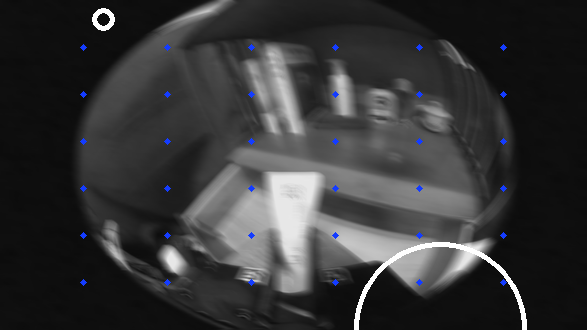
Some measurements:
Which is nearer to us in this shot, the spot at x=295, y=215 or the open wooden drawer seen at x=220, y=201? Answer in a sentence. Comparing the spot at x=295, y=215 and the open wooden drawer seen at x=220, y=201, the smaller distance from the camera belongs to the spot at x=295, y=215.
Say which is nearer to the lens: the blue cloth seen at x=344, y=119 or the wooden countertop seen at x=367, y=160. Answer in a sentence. Out of the blue cloth seen at x=344, y=119 and the wooden countertop seen at x=367, y=160, closest to the camera is the wooden countertop.
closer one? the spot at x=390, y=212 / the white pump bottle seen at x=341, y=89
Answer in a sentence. The nearer to the camera, of the spot at x=390, y=212 and the white pump bottle seen at x=341, y=89, is the spot at x=390, y=212.
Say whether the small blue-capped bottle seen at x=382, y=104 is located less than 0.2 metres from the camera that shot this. no
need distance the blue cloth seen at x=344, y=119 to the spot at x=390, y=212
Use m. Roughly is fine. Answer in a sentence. Measured in 3D, the distance from the blue cloth seen at x=344, y=119 to the spot at x=390, y=212 is 0.25 metres.
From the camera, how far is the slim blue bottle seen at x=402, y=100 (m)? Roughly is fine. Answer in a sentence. Seen from the camera, the slim blue bottle seen at x=402, y=100 lies at a depth of 0.24 metres.
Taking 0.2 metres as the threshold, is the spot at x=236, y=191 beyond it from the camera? yes
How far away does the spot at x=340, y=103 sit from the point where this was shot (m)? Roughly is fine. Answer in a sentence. The distance between the lens and the spot at x=340, y=103 is 0.33 metres.
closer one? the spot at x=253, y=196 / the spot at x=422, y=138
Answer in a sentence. Of the spot at x=253, y=196 and the spot at x=422, y=138, the one in front from the camera's view is the spot at x=422, y=138.
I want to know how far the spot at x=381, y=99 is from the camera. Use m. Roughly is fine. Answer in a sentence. The z-distance from the camera to the spot at x=381, y=99 is 0.26 metres.
